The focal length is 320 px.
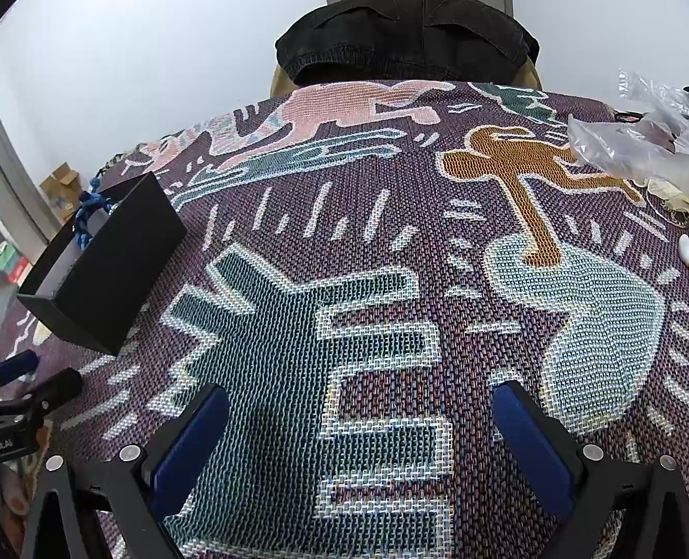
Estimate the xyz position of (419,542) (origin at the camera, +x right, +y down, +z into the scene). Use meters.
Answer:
(0.024, 0.087, 0.076)

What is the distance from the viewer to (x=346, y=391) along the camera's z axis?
123 mm

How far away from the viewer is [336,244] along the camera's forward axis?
0.602 ft

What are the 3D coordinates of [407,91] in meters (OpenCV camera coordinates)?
(0.072, -0.228, 0.327)

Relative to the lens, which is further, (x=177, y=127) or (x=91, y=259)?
(x=177, y=127)

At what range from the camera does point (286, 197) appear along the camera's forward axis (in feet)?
0.76

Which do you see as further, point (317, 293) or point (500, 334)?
point (317, 293)

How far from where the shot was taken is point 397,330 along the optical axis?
0.451 feet

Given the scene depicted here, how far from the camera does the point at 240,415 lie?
0.404 feet

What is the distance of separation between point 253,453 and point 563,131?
0.37 metres

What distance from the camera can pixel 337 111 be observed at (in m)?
0.34

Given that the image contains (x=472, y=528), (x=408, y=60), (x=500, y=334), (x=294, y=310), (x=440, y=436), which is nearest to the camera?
(x=472, y=528)

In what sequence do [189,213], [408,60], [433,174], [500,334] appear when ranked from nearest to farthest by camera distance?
[500,334] → [433,174] → [189,213] → [408,60]

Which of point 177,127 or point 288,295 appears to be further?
point 177,127

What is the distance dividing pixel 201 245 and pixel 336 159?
129mm

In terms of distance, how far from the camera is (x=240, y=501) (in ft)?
0.32

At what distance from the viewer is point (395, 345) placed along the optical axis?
13.3 cm

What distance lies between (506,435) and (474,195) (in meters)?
0.15

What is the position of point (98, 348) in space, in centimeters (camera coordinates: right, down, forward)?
(-16.1, 4.2, 15.7)

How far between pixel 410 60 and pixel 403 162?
389 mm

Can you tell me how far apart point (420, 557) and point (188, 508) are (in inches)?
3.71

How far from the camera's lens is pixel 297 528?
87mm

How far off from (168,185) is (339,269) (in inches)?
10.63
